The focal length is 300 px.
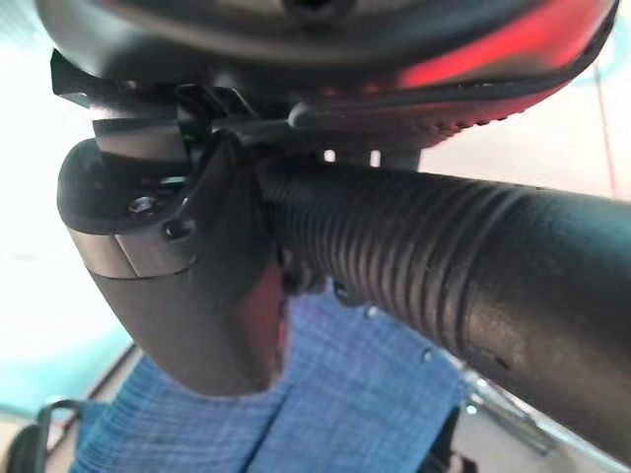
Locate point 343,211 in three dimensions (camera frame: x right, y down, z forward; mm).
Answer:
(7, -8, 67)

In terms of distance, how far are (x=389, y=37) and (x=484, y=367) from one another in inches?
2.09

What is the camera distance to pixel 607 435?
3.8 centimetres

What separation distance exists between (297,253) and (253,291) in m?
0.015

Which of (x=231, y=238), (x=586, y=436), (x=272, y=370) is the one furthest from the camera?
(x=272, y=370)

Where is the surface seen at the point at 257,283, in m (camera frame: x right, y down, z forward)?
(-0.014, 0.009, 0.075)

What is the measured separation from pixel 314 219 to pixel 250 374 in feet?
0.151

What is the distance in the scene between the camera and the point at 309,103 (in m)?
0.052

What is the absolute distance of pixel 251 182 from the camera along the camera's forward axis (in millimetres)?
71

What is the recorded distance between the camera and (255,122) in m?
0.066

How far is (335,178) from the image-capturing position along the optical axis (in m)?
0.074

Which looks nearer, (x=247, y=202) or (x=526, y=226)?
(x=526, y=226)

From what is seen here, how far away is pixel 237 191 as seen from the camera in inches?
2.57

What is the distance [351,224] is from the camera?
65 mm

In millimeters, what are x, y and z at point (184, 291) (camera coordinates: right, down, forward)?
(-27, 9, 61)

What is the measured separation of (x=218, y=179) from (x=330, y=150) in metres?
0.036

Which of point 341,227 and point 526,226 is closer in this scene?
point 526,226

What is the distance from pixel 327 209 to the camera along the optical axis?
7.0 centimetres

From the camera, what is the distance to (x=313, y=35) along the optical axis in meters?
0.041

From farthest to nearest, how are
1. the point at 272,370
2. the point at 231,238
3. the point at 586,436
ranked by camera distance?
1. the point at 272,370
2. the point at 231,238
3. the point at 586,436

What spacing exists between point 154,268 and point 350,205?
0.137ft

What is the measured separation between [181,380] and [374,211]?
0.065m

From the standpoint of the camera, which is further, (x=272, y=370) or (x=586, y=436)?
(x=272, y=370)
